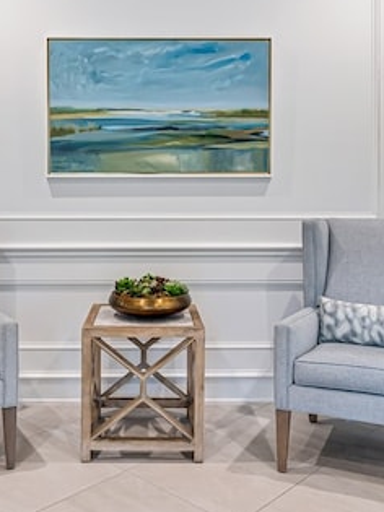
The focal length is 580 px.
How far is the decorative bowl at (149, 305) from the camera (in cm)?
267.8
